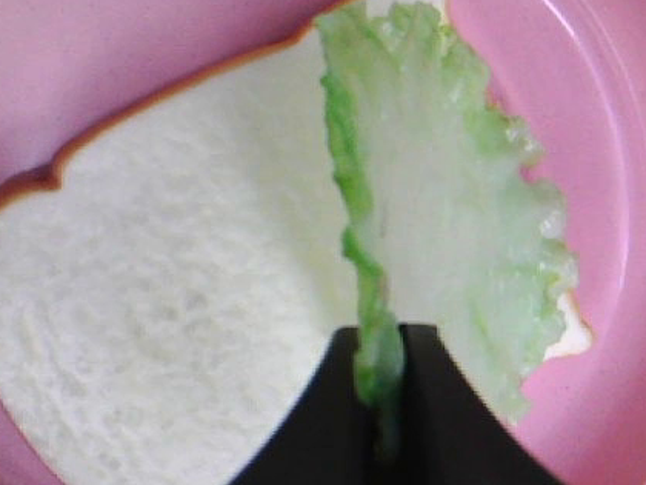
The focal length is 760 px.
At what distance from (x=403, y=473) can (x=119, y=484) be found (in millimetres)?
105

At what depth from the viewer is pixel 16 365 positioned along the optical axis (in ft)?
0.58

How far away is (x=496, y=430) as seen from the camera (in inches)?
3.43

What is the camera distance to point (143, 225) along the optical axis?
170mm

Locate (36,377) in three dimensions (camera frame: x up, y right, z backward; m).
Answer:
(-0.029, -0.063, -0.177)

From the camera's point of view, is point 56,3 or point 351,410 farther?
point 56,3

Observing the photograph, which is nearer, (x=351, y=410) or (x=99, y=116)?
(x=351, y=410)

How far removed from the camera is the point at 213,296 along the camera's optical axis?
0.577 feet

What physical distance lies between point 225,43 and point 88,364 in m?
0.08

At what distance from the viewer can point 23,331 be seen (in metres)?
0.17

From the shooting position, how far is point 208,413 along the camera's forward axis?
0.18m

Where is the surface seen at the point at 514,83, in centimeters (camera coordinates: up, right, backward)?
(4.2, 5.1, -19.7)

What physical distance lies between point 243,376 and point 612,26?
0.412 ft

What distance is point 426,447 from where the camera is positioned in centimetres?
8.4

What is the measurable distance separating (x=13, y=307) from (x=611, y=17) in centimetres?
15.7

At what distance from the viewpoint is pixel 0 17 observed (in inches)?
6.73

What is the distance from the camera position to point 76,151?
6.66 inches

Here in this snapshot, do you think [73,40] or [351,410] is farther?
[73,40]

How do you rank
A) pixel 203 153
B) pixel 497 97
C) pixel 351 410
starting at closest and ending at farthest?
pixel 351 410
pixel 203 153
pixel 497 97

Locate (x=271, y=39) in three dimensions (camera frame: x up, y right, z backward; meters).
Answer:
(0.050, -0.013, -0.186)

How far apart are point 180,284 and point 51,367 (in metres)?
0.03

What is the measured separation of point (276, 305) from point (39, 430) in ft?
0.19

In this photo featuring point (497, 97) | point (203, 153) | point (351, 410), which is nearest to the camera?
point (351, 410)
